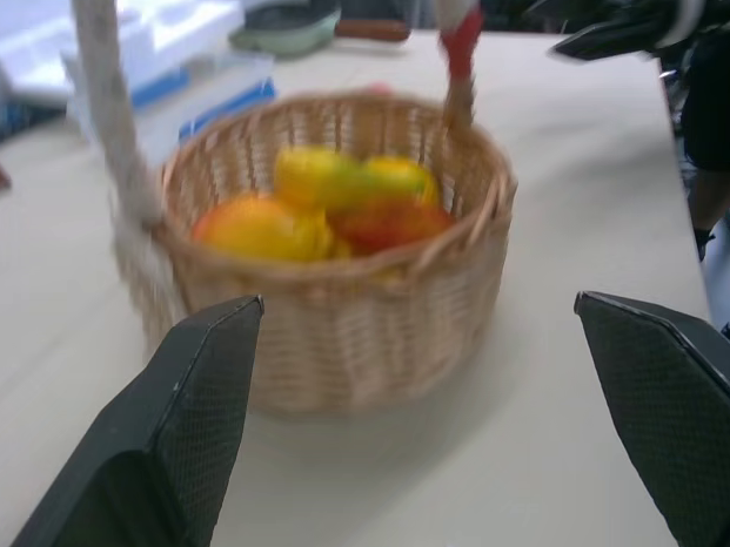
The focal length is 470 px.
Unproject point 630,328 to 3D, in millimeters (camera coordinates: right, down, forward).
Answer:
(47, 10, 81)

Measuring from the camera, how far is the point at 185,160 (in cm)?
27.5

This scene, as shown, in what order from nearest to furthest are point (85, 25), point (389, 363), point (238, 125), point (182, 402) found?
1. point (182, 402)
2. point (85, 25)
3. point (389, 363)
4. point (238, 125)

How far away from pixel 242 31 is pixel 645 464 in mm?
776

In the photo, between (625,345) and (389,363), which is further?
(389,363)

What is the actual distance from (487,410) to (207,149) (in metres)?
0.229

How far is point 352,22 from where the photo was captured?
72.3 cm

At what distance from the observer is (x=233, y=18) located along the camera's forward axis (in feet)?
2.239

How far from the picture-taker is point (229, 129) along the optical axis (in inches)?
11.90

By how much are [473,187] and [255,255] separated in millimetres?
135

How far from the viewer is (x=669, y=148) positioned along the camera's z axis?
518 millimetres

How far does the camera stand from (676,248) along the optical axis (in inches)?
13.55

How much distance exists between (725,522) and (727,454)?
0.010 meters

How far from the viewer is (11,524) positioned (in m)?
0.224

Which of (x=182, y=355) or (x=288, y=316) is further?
(x=288, y=316)

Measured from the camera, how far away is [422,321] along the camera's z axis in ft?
0.705

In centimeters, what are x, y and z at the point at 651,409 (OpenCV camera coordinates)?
(4.8, 2.3, 7.6)

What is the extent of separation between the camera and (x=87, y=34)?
162 mm

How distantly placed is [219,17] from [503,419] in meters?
0.668

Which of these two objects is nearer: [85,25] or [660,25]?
[85,25]

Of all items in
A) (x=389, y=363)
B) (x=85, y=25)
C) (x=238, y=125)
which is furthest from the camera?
(x=238, y=125)

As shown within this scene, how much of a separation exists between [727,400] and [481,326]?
19.9 cm

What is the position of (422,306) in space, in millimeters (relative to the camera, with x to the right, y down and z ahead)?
(26, 15, 210)
